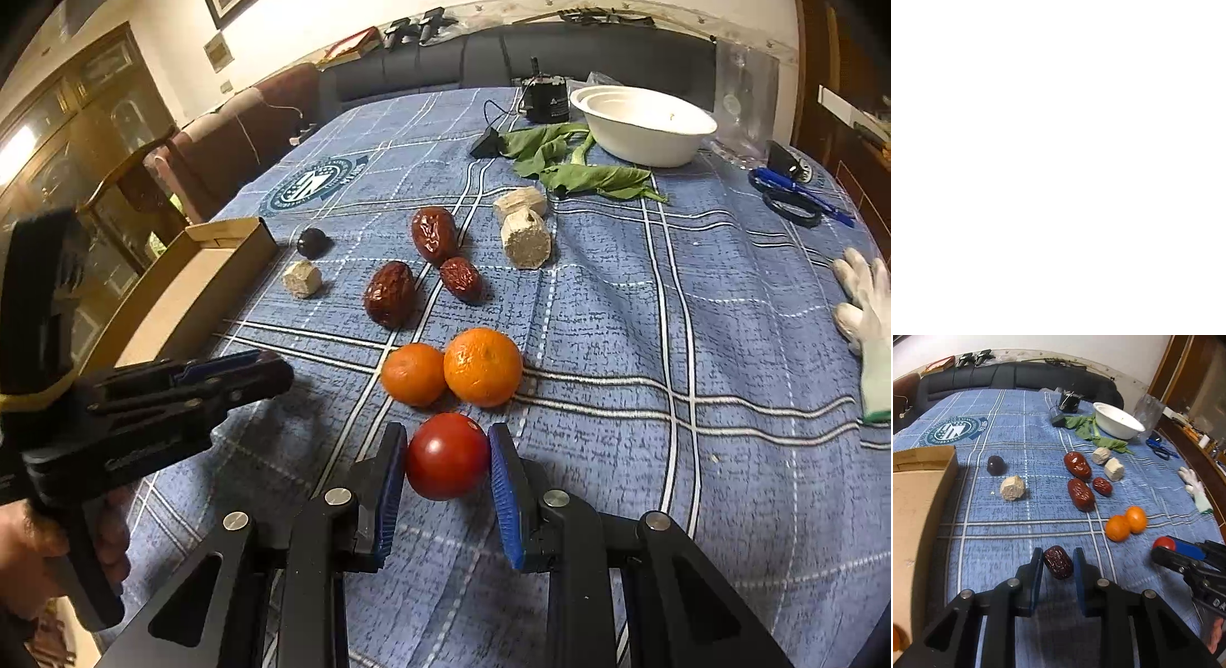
**closer to camera: the dark plum at pixel 995,465 or the small dark wrinkled date at pixel 1058,561?
[A] the small dark wrinkled date
[B] the dark plum**
A

**closer to camera: point 1110,474 or point 1082,621?
[A] point 1110,474
[B] point 1082,621**
B

**closer to camera: point 1010,506 or point 1041,602?
[A] point 1041,602
[B] point 1010,506**
A

**closer to camera: point 1111,569 or point 1006,402?
[A] point 1006,402
[B] point 1111,569**
B

**Checking: how far is point 1025,636 from my camera right now?
[A] 89.8 cm
[B] 9.2 cm
[C] 42.0 cm
[D] 19.6 cm**
B

